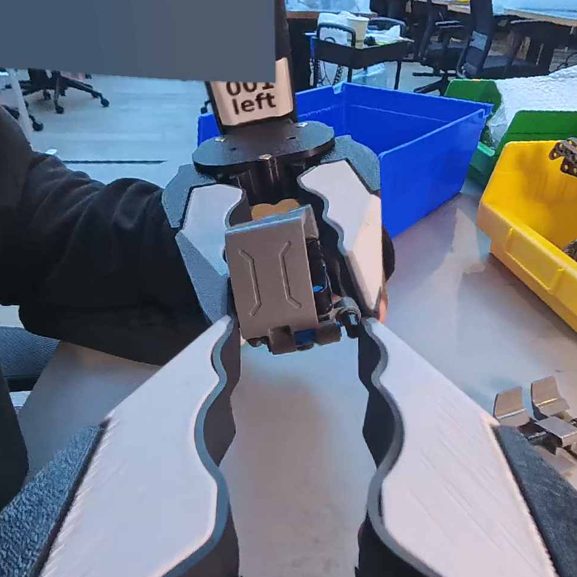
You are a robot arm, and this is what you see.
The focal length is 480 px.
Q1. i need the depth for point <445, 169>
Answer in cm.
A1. 56.7 centimeters, roughly.

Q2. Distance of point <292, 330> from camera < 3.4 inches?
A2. No

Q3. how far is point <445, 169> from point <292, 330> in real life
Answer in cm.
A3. Around 47.7 centimeters.

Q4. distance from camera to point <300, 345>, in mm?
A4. Maybe 151 millimeters.

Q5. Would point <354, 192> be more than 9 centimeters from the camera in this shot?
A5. Yes

